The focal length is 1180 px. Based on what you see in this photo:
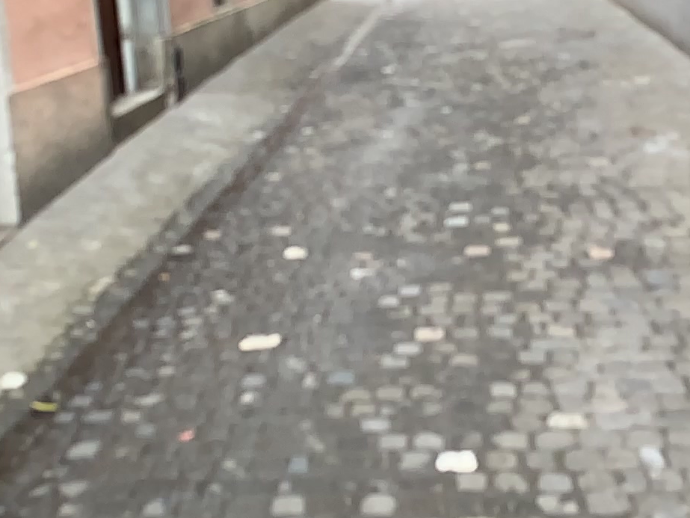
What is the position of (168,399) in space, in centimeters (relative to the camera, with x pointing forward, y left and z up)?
(349, 52, -41)

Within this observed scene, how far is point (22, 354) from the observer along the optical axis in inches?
152

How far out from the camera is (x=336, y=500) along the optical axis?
288cm

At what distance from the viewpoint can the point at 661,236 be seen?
4517mm

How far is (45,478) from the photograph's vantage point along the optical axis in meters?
3.09

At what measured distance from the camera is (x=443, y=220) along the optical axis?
496cm

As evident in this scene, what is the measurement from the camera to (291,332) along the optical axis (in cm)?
391

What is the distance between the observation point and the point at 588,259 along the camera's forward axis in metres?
4.36

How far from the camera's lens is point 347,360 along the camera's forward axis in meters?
3.66

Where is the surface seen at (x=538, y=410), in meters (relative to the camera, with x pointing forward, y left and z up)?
(3.25, -0.52, -0.41)

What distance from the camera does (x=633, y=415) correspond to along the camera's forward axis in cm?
319

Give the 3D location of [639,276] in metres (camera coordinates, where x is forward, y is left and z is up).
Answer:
(4.15, -1.01, -0.06)
